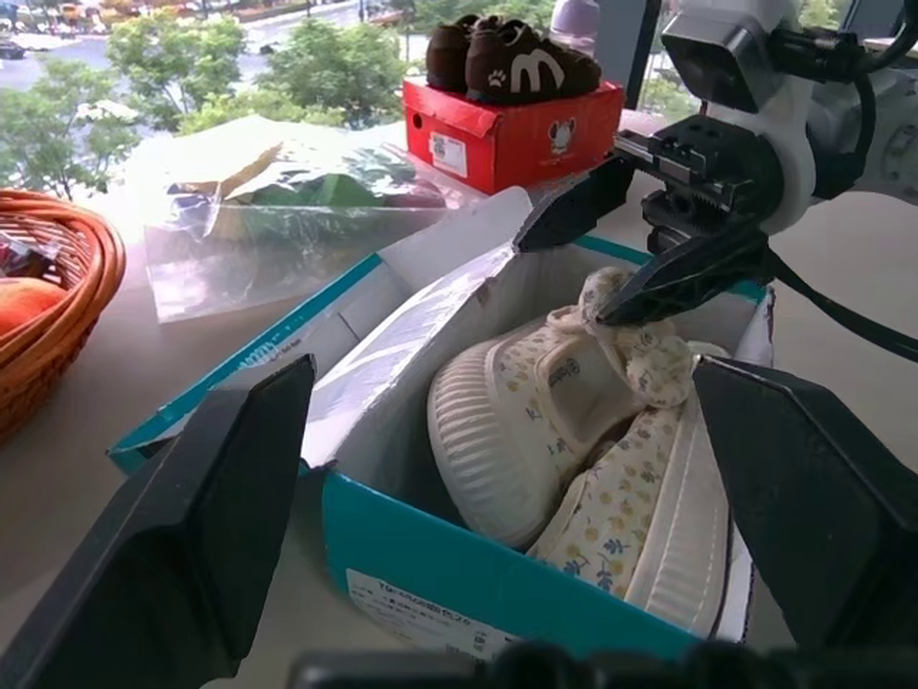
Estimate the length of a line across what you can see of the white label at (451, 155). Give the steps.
Actual size ~ 3.5 cm
Opposite edges: (429, 148), (465, 160)
Apparent size = sqrt((465 - 429)**2 + (160 - 148)**2) = 38 px
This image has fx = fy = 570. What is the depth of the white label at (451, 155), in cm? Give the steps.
Distance from the camera = focal length * actual size / apparent size = 570 * 3.5 / 38 = 52.5 cm
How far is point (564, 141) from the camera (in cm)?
51.9
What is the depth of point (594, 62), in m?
0.50
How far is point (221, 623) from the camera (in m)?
0.07
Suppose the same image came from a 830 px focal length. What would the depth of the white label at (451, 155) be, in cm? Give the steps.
Distance from the camera = focal length * actual size / apparent size = 830 * 3.5 / 38 = 76.4 cm
